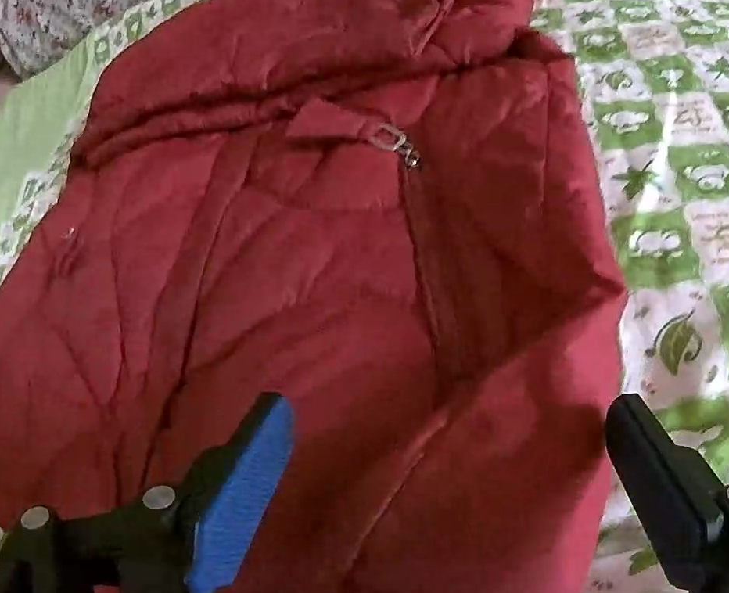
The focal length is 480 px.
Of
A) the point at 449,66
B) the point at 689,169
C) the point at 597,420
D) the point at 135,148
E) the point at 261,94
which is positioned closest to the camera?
the point at 597,420

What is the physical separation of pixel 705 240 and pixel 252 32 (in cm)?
33.0

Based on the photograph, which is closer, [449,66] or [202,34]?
[449,66]

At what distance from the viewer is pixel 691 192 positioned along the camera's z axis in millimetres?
183

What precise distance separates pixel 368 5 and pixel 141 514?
0.33m

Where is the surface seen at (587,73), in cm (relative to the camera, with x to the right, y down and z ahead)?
(14.0, -14.5, 26.4)

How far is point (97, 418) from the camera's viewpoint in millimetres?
238

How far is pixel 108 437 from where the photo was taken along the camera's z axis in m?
0.23

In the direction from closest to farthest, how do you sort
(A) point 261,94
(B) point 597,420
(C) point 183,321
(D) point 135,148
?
(B) point 597,420 < (C) point 183,321 < (A) point 261,94 < (D) point 135,148

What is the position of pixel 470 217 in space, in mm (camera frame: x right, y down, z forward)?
(45, -34, 199)

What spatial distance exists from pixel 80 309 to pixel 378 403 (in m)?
0.23

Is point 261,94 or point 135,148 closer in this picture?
point 261,94

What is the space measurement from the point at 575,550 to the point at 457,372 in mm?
76

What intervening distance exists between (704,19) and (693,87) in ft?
0.33

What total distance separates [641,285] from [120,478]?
0.25 metres

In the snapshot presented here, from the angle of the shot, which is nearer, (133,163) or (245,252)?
(245,252)

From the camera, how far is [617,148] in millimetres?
219

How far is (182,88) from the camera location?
32.7 cm

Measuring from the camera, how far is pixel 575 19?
0.30m

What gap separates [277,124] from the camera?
308 millimetres

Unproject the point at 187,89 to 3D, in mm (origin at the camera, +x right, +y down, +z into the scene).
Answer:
(-140, -152, 325)

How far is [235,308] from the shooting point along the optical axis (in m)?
0.22

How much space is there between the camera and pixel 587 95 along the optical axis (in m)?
0.25
